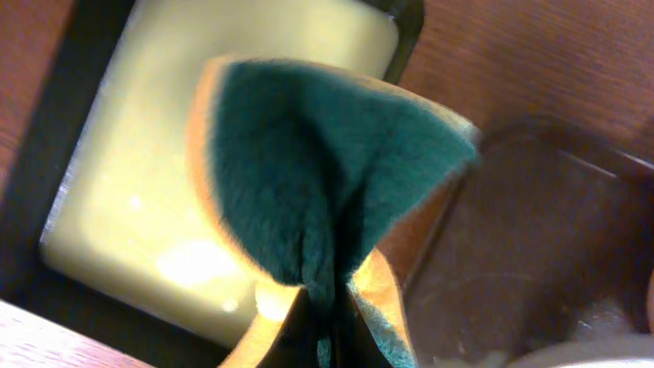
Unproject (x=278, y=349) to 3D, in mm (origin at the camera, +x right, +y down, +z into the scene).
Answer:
(-10, 32, 64)

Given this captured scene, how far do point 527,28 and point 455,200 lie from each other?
0.130m

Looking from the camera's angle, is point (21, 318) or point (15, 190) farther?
point (21, 318)

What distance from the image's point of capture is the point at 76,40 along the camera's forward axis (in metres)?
0.197

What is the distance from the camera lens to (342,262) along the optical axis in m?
0.093

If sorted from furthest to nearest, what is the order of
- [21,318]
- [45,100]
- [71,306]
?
[21,318]
[71,306]
[45,100]

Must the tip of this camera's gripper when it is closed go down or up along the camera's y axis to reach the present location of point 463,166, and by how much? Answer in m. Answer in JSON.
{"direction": "up", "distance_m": 0.046}

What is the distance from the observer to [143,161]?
0.231 m

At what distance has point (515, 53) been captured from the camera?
228 mm

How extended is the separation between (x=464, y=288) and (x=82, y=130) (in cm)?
28.8

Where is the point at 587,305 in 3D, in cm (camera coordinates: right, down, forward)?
(18.4, 8.5, 23.4)

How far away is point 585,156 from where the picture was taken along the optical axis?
22.8cm

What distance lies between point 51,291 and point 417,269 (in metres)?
0.248

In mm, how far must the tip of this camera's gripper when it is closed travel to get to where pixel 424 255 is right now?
156

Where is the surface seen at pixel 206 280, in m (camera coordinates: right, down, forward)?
(-0.086, 0.068, 0.235)

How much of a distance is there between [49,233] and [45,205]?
2.3cm

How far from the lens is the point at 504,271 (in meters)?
0.233

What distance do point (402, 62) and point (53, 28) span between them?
9.64 inches

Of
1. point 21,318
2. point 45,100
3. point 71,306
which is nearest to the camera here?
point 45,100

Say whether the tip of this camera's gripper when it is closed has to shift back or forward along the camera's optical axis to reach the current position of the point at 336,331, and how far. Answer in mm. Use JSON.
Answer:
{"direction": "back", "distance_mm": 25}

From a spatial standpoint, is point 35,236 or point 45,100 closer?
point 45,100

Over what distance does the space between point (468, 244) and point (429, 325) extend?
6.4cm

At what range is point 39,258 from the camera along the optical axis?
9.07 inches

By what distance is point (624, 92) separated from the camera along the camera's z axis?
22.8 centimetres

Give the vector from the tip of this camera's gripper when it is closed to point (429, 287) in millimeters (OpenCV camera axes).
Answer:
(73, 39, 140)

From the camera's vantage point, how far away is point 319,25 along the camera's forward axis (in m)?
0.224
